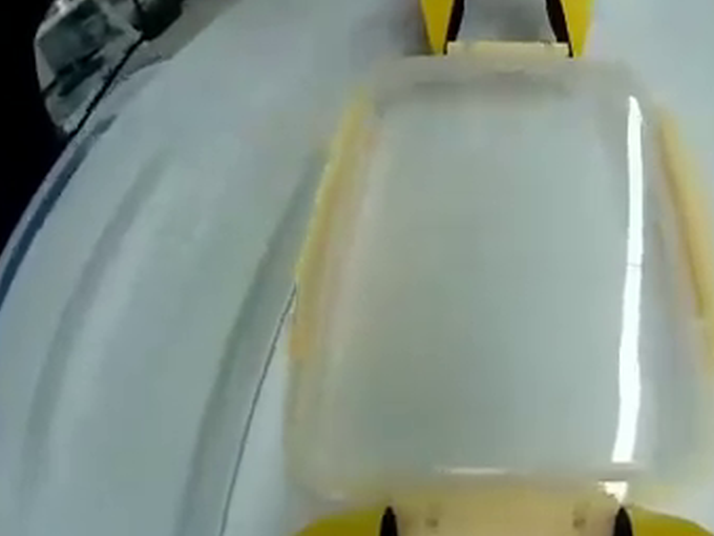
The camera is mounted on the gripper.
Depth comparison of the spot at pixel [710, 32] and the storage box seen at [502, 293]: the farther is the spot at pixel [710, 32].
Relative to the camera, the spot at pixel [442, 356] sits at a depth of 144mm.
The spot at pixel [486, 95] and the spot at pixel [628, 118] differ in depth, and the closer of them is the spot at pixel [628, 118].
